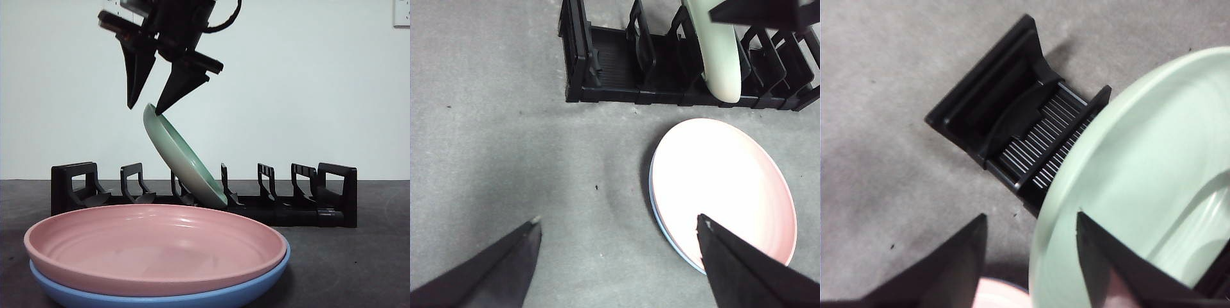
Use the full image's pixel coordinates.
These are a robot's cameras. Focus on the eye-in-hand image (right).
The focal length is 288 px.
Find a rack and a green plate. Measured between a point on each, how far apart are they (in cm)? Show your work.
Rack: pixel (1005, 122), depth ~ 26.7 cm
Green plate: pixel (1140, 191), depth ~ 17.8 cm
Gap in the image plane ~ 10.4 cm
Depth gap = 26.7 - 17.8 = 8.9 cm
Straight-line distance = sqrt(gap in the image plane**2 + depth gap**2) = sqrt(10.4**2 + 8.9**2) = 13.7 cm
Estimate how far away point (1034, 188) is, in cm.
22.3
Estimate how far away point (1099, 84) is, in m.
0.29
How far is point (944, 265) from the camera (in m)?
0.08
